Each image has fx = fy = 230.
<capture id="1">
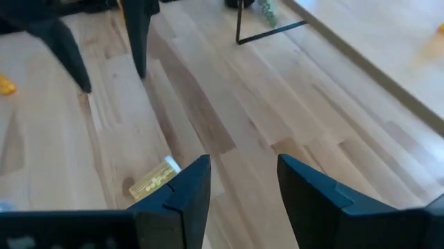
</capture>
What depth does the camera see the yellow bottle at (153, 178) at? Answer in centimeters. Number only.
29.6
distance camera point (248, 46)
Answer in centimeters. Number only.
45.5
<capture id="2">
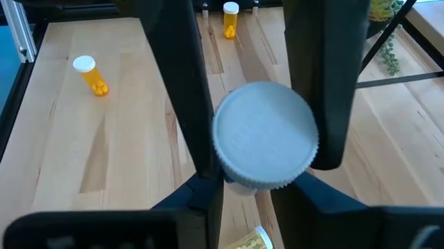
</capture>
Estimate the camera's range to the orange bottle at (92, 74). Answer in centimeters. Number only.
31.5
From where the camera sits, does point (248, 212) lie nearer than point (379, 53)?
yes
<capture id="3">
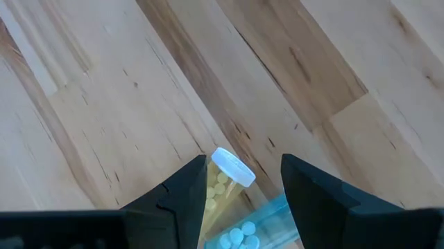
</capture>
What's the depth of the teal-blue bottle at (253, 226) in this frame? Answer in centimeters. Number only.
13.2
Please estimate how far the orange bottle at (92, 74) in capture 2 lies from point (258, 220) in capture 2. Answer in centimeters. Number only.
29.8
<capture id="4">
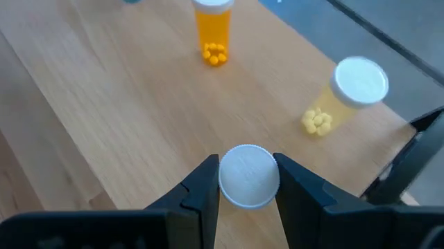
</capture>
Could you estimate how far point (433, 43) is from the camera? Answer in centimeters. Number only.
145.3
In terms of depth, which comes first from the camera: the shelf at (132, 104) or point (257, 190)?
point (257, 190)
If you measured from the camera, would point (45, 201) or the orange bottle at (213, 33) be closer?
orange bottle at (213, 33)
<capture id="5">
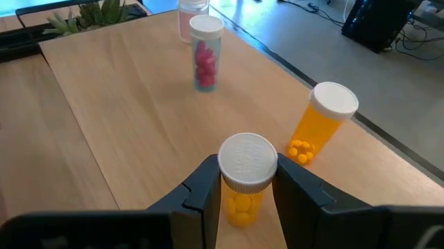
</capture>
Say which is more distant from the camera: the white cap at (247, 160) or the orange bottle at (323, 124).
orange bottle
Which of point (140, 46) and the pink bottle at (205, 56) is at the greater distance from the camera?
point (140, 46)
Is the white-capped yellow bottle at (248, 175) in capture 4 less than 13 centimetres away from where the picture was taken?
yes
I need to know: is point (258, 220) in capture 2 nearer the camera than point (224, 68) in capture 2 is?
yes
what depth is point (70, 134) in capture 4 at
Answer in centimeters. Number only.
16.1
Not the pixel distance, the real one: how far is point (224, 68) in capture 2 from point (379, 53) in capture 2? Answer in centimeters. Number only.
30.6
